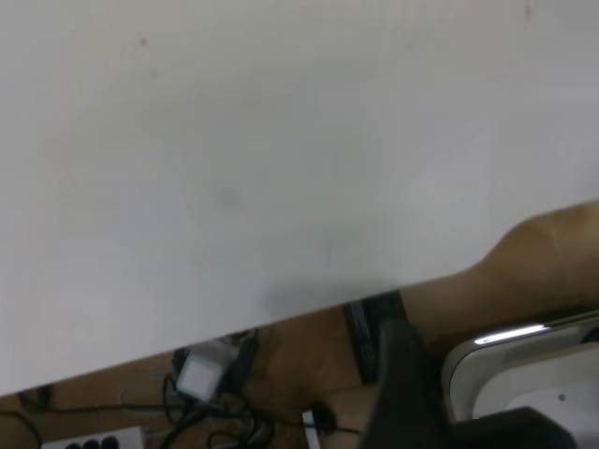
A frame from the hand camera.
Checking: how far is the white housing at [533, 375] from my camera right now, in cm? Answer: Approximately 95.8 centimeters.
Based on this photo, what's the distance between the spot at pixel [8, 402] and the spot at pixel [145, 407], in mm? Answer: Approximately 338 millimeters.
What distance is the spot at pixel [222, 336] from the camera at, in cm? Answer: Approximately 42.0 centimeters.
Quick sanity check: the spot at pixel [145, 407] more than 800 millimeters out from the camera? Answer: Yes.
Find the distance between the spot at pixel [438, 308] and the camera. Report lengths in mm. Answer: Approximately 1342 millimeters.
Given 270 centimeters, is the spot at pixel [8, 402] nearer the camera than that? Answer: Yes.
